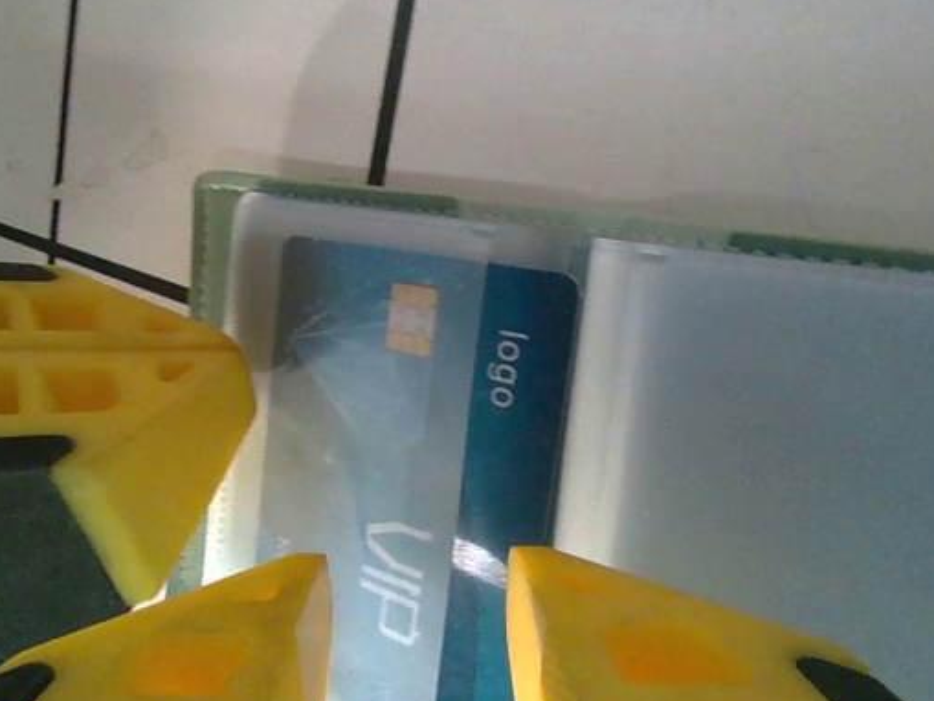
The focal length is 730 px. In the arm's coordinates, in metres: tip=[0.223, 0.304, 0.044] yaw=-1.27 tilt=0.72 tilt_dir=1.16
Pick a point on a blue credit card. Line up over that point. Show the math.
Blue credit card: pixel (419, 382)
Spot straight below the gripper: (490, 545)
Error right in the picture ~ -0.012 m
Error up in the picture ~ 0.023 m
Picture right, in the arm's axes = (cos(yaw), sin(yaw)) = (cos(-1.27), sin(-1.27)) = (0.296, -0.955)
Picture up, in the arm's axes = (-sin(yaw), cos(yaw)) = (0.955, 0.296)
Move = error right * picture right + error up * picture up = -0.012 * (0.296, -0.955) + 0.023 * (0.955, 0.296) = (0.018, 0.018) m
Target = tip + move = (0.223, 0.304) + (0.018, 0.018) = (0.241, 0.322) m
Distance to move = sqrt(0.018**2 + 0.018**2) = 0.025 m
Lined up already (within 0.02 m)? 0.025 >= 0.02, so no
